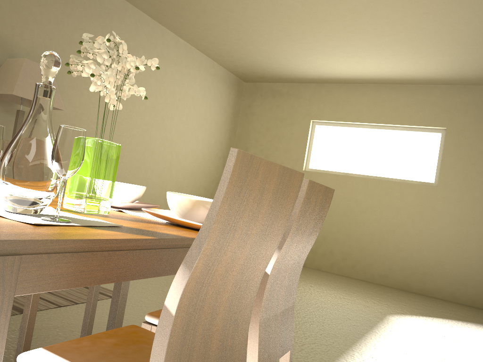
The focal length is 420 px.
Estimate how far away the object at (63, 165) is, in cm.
103.4
